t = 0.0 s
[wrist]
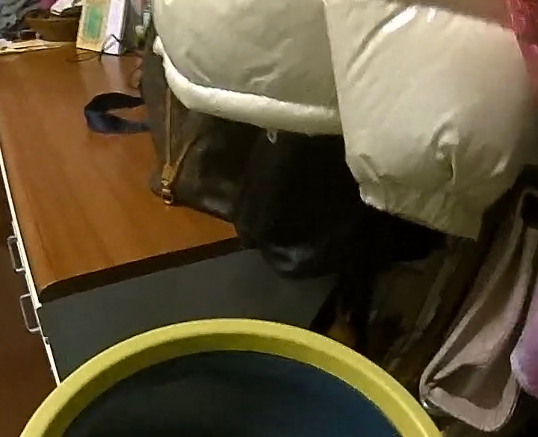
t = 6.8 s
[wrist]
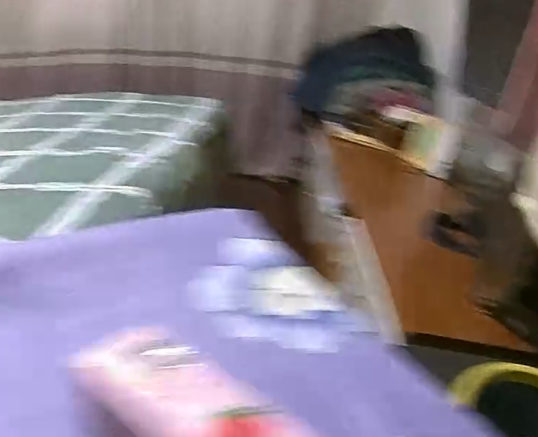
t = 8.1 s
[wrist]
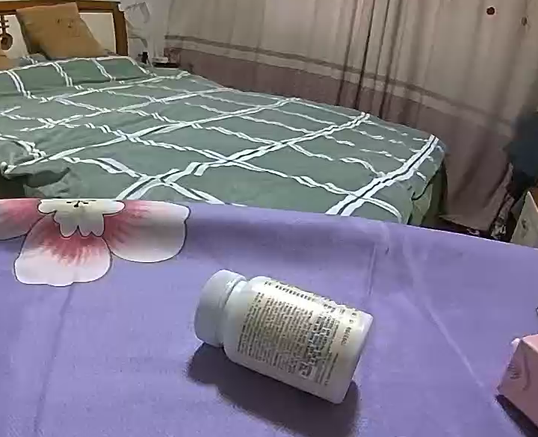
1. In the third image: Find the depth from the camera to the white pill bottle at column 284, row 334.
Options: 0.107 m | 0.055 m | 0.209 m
0.209 m
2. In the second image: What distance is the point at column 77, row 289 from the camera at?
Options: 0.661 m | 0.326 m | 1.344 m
0.326 m
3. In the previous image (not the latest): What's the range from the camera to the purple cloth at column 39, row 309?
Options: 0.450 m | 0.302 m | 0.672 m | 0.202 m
0.302 m
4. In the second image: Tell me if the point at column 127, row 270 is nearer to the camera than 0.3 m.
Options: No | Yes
No
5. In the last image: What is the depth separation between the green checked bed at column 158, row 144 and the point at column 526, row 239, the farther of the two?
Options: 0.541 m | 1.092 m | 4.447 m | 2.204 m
0.541 m
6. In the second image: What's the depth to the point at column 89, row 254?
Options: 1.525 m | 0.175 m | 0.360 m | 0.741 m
0.360 m
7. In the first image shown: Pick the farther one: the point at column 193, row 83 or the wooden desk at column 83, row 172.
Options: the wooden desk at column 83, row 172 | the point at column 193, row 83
the wooden desk at column 83, row 172
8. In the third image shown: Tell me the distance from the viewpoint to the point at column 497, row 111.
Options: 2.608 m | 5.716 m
2.608 m
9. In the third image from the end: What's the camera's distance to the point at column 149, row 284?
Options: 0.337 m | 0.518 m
0.518 m
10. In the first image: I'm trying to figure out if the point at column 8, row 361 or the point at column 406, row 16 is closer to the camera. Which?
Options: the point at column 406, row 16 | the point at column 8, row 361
the point at column 406, row 16
